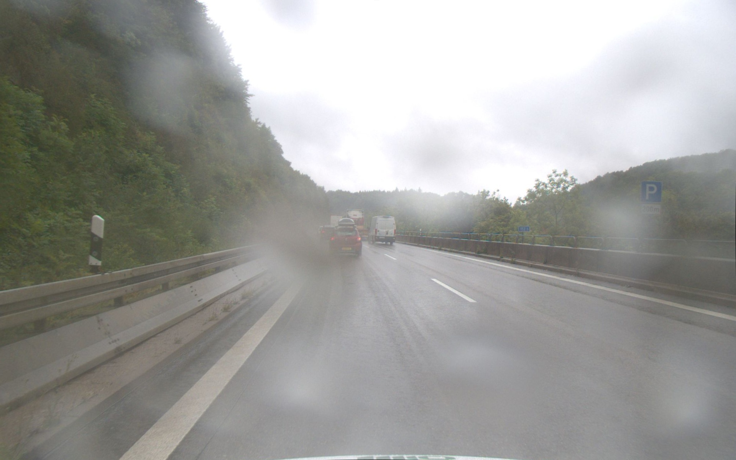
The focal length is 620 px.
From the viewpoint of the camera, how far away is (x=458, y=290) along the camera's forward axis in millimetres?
15320

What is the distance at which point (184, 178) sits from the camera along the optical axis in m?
29.5

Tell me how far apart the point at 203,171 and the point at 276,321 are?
930 inches

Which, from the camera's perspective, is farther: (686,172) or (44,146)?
(686,172)

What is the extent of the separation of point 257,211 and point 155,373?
40.6 m

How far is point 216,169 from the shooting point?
4020 cm

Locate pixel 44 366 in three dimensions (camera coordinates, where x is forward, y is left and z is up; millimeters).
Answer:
(5444, 2896, -1175)

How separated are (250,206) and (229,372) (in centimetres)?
3604

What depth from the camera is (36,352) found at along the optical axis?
5.37 metres

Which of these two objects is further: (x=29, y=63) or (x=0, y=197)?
(x=29, y=63)

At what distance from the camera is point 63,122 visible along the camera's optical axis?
19113 mm

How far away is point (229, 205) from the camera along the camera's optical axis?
37.5 meters

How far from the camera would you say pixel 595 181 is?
18.4 m

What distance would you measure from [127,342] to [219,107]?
69.0 meters

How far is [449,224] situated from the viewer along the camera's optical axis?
65758mm

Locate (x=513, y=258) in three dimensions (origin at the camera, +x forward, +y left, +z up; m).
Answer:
(28.09, -6.34, -1.39)

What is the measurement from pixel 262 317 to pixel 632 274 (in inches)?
458

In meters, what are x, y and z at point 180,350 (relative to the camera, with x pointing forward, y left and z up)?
(7.34, 2.29, -1.40)

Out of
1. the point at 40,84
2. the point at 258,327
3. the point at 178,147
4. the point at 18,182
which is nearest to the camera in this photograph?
the point at 258,327

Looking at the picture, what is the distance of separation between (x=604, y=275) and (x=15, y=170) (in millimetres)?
15368

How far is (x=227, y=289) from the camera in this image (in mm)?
12875

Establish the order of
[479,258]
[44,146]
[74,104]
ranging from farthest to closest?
1. [479,258]
2. [74,104]
3. [44,146]

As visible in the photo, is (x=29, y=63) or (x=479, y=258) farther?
(x=479, y=258)
